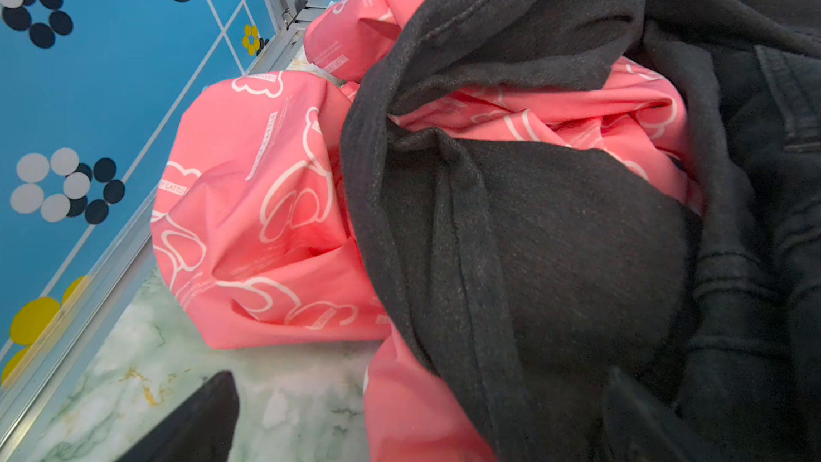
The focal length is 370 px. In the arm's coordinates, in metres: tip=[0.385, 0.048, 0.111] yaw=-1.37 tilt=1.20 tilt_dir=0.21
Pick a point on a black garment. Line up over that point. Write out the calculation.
Black garment: at (500, 230)
Going straight down, the gripper lands at: (414, 436)
Error right in the picture ≈ 0.034 m
Error up in the picture ≈ 0.054 m
Picture right, in the arm's axes = (cos(yaw), sin(yaw)) = (cos(-1.37), sin(-1.37)) = (0.199, -0.980)
Picture up, in the arm's axes = (-sin(yaw), cos(yaw)) = (0.980, 0.199)
Move = error right * picture right + error up * picture up = 0.034 * (0.199, -0.980) + 0.054 * (0.980, 0.199) = (0.060, -0.023) m
Target = tip + move = (0.385, 0.048) + (0.060, -0.023) = (0.445, 0.025) m
Distance to move = sqrt(0.060^2 + (-0.023)^2) = 0.064 m
Lined up before moving (within 0.02 m)? 0.064 >= 0.02, so no
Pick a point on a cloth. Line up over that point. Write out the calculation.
Cloth: at (254, 242)
Going straight down, the gripper lands at: (414, 436)
Error right in the picture ≈ -0.067 m
Error up in the picture ≈ 0.065 m
Picture right, in the arm's axes = (cos(yaw), sin(yaw)) = (cos(-1.37), sin(-1.37)) = (0.199, -0.980)
Picture up, in the arm's axes = (-sin(yaw), cos(yaw)) = (0.980, 0.199)
Move = error right * picture right + error up * picture up = -0.067 * (0.199, -0.980) + 0.065 * (0.980, 0.199) = (0.050, 0.079) m
Target = tip + move = (0.385, 0.048) + (0.050, 0.079) = (0.435, 0.127) m
Distance to move = sqrt(0.050^2 + 0.079^2) = 0.093 m
Lined up before moving (within 0.02 m)? 0.093 >= 0.02, so no
